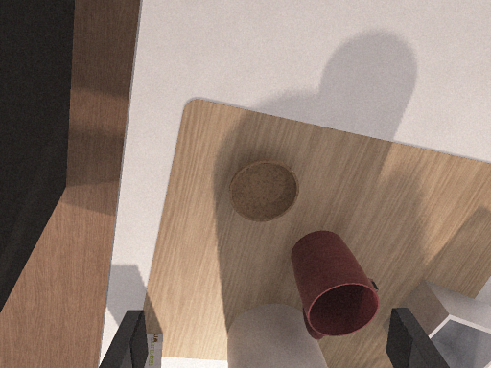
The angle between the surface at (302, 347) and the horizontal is 88 deg.
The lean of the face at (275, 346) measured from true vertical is 2 deg.
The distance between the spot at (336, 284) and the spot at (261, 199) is 108 mm.
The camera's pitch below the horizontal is 60 deg.
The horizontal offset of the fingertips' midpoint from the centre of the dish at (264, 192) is 69 mm.
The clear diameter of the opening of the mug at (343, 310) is 67 mm.
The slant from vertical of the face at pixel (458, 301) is 0 deg.
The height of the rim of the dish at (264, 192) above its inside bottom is 15 mm.
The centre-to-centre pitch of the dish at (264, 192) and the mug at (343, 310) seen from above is 116 mm.
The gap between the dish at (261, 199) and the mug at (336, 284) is 49 mm.
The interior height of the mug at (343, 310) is 84 mm.
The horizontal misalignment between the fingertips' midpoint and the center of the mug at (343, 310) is 185 mm.
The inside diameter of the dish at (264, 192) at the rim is 63 mm.
